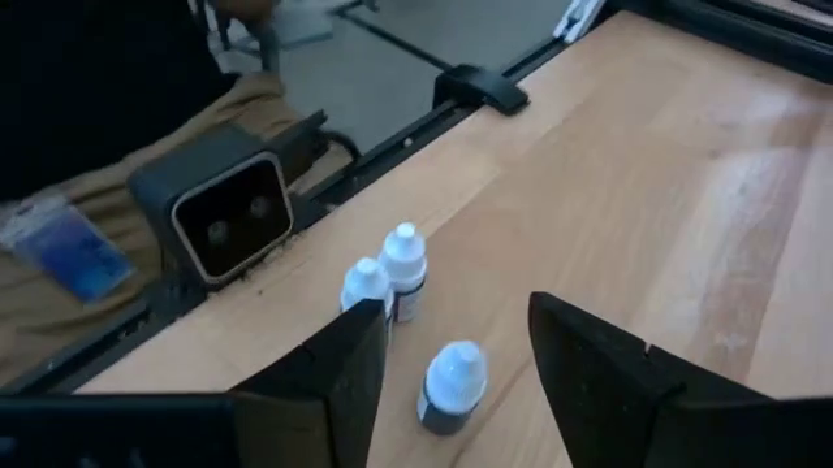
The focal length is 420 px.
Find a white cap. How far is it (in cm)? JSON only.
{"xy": [458, 372], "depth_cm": 11.8}
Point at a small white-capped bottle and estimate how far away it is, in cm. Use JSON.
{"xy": [404, 260], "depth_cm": 14.1}
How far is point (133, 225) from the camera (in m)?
0.47
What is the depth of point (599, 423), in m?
0.07
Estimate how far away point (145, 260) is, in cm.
46.8
